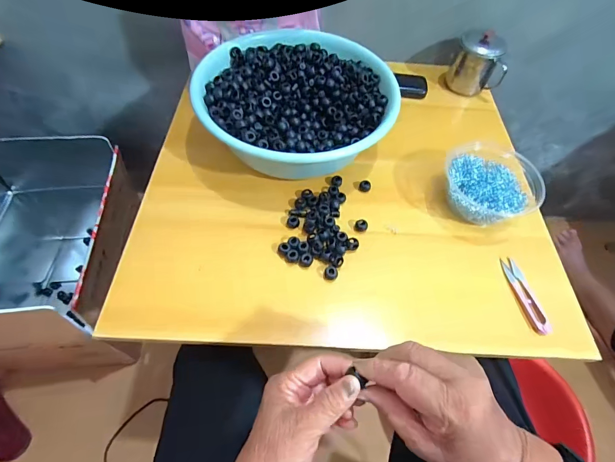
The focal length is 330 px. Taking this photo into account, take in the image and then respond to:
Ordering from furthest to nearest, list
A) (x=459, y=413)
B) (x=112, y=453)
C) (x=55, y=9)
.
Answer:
(x=112, y=453)
(x=55, y=9)
(x=459, y=413)

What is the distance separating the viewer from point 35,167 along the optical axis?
899 mm

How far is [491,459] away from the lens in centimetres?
23.2

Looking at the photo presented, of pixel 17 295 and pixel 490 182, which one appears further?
pixel 17 295

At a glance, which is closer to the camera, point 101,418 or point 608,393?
point 101,418

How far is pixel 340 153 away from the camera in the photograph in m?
0.450

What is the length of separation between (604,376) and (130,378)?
1245 millimetres

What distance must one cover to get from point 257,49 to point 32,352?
0.811 meters

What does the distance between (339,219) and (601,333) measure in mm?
941

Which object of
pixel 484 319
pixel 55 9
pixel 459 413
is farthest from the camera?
pixel 55 9

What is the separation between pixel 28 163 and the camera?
2.881ft

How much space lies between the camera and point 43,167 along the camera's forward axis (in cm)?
92.5

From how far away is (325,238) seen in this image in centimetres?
45.4

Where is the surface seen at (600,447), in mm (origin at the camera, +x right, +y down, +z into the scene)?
(736, 542, 838)

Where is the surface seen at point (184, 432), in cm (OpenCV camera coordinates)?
(-15.3, 25.1, 41.5)

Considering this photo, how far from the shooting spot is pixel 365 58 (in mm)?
544

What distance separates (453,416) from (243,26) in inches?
24.12

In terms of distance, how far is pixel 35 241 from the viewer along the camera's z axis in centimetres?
94.0

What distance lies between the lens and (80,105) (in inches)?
33.71

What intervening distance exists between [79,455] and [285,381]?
780 mm

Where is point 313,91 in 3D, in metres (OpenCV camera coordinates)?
(0.009, -0.216, 0.519)

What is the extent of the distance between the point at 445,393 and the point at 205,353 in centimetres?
34.7

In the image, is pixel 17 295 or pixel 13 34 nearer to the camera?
pixel 13 34
